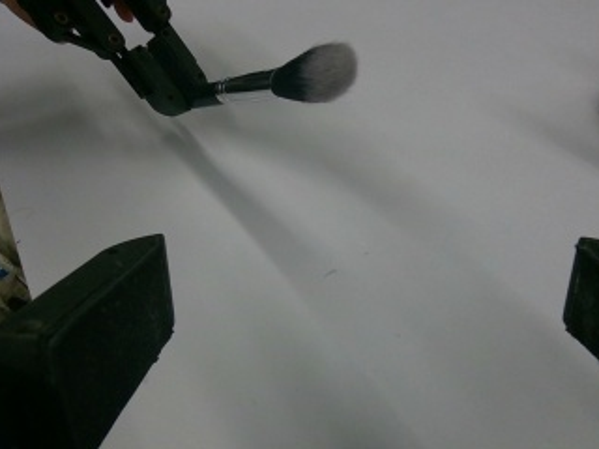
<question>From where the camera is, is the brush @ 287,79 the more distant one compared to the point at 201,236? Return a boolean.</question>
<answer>false</answer>
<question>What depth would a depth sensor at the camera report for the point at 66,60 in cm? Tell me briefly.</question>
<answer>34.9 cm.</answer>
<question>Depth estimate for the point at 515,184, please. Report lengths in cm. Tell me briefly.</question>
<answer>Estimated at 20.3 cm.</answer>
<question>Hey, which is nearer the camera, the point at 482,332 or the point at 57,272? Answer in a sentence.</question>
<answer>The point at 482,332 is closer to the camera.</answer>
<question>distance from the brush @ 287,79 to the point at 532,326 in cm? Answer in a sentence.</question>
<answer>I get 13.9 cm.</answer>
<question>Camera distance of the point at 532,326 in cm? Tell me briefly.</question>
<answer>Estimated at 15.7 cm.</answer>
